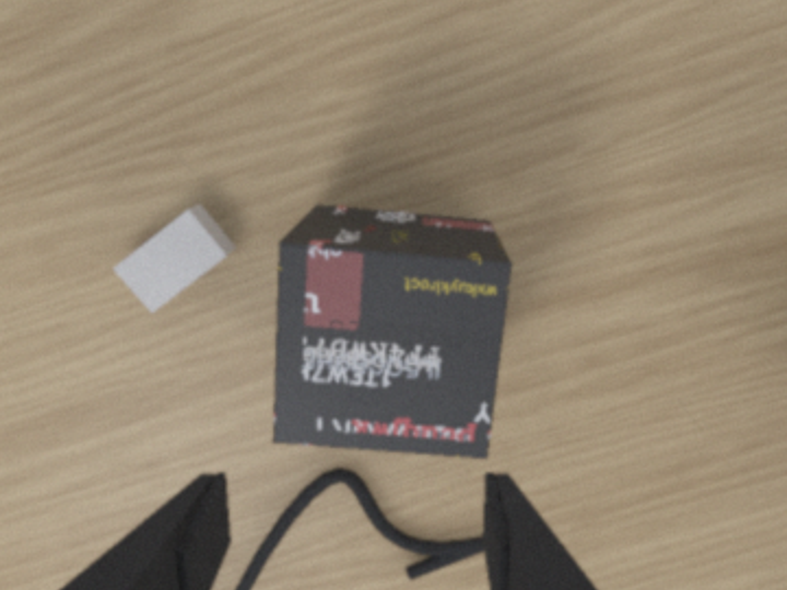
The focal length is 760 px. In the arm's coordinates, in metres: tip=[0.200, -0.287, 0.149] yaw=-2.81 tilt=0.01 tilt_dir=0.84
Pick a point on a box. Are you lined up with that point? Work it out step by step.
Box: at (390, 333)
Going straight down, the gripper lands at: (382, 353)
Offset right in the image ≈ 0.003 m
Offset up in the image ≈ 0.006 m
Image right, in the arm's axes = (cos(yaw), sin(yaw)) = (cos(-2.81), sin(-2.81)) = (-0.946, -0.326)
Image up, in the arm's axes = (-sin(yaw), cos(yaw)) = (0.326, -0.946)
Move = offset right · image right + offset up · image up = 0.003 · (-0.946, -0.326) + 0.006 · (0.326, -0.946) = (-0.001, -0.007) m
New position = tip + move = (0.200, -0.287) + (-0.001, -0.007) = (0.199, -0.294) m
Distance to move = √((-0.001)² + (-0.007)²) = 0.007 m
Lined up (within 0.02 m)? 0.007 < 0.02, so yes
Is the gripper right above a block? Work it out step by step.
Block: at (175, 256)
Going straight down, the gripper lands at: (382, 353)
Offset right in the image ≈ -0.074 m
Offset up in the image ≈ 0.014 m
Image right, in the arm's axes = (cos(yaw), sin(yaw)) = (cos(-2.81), sin(-2.81)) = (-0.946, -0.326)
Image up, in the arm's axes = (-sin(yaw), cos(yaw)) = (0.326, -0.946)
Move = offset right · image right + offset up · image up = -0.074 · (-0.946, -0.326) + 0.014 · (0.326, -0.946) = (0.075, 0.011) m
New position = tip + move = (0.200, -0.287) + (0.075, 0.011) = (0.275, -0.276) m
Distance to move = √(0.075² + 0.011²) = 0.076 m
Lined up (within 0.02 m)? 0.076 ≥ 0.02, so no
